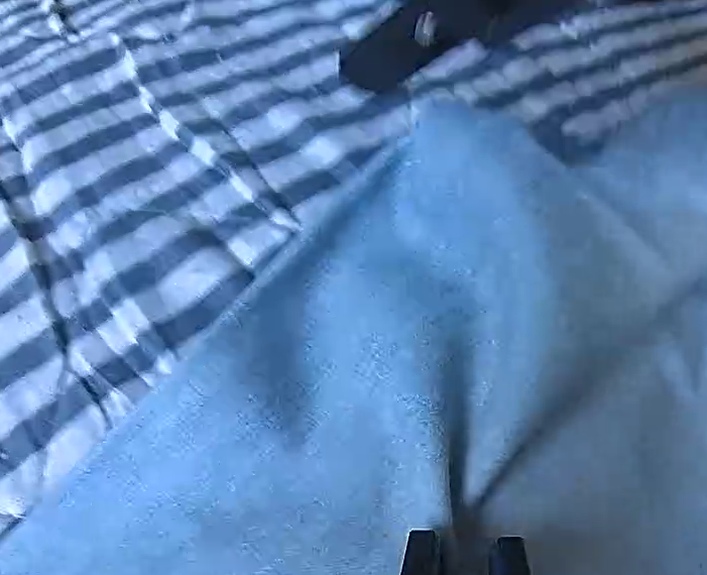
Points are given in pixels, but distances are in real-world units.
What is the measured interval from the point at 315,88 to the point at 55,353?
142 mm

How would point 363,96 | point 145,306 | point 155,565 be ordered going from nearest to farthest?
point 155,565 < point 145,306 < point 363,96

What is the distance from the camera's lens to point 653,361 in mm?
168

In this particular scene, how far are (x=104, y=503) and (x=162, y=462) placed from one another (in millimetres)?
19

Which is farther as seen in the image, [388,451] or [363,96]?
[363,96]

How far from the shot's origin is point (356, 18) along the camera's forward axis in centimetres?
27.8

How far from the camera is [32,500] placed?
0.460ft

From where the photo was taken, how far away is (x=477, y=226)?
0.180m

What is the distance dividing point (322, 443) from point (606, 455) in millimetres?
76

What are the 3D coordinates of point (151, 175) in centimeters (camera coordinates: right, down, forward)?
(-7.1, -4.0, 20.5)

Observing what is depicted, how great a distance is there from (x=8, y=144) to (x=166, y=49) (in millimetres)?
79

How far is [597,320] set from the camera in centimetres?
16.7

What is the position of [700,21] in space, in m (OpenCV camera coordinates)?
(0.240, -0.207, 0.372)

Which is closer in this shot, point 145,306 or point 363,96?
point 145,306

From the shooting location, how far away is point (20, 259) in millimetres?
179

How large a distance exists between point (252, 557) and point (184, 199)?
11.9 centimetres

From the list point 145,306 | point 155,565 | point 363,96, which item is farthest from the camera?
point 363,96

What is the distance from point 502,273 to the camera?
6.75 inches

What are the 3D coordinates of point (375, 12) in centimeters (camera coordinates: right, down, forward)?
(0.6, -13.6, 28.3)

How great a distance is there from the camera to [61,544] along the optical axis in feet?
0.434

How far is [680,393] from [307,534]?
11.6 cm

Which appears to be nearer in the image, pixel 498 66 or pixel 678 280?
pixel 678 280

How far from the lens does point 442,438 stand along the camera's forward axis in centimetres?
14.9
